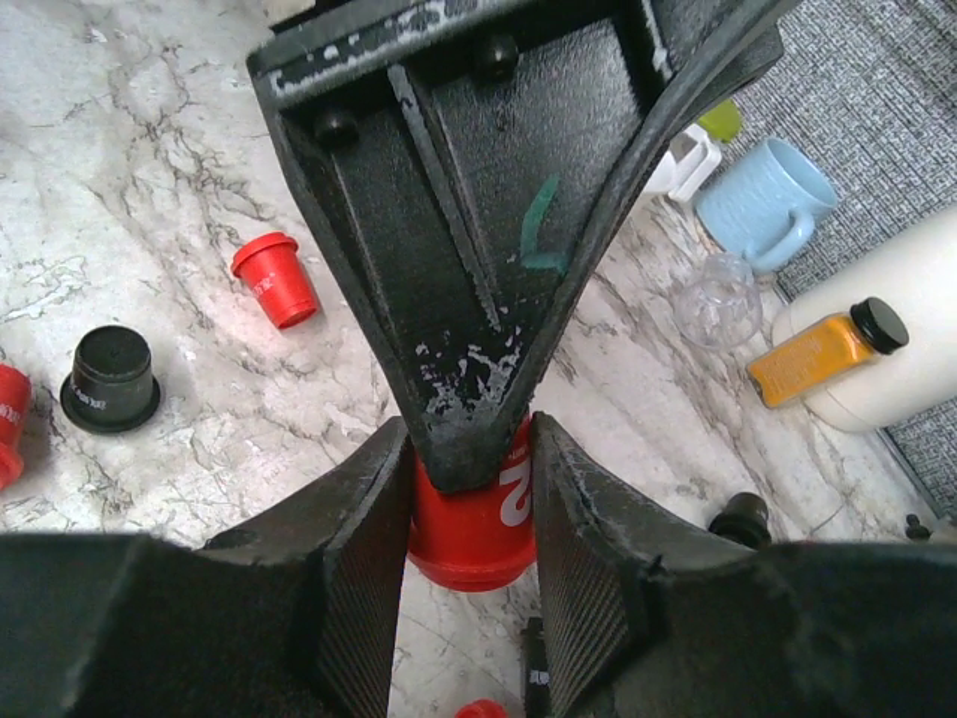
quick one: x, y, z of the amber bottle from the camera in centimetres? axes x forward, y left, z up.

(42.7, -26.5, 1.4)

Provide the 3D position vector of the blue mug in the camera's frame, axes x forward, y left, z up, in centimetres.

(52.6, -25.4, 13.7)

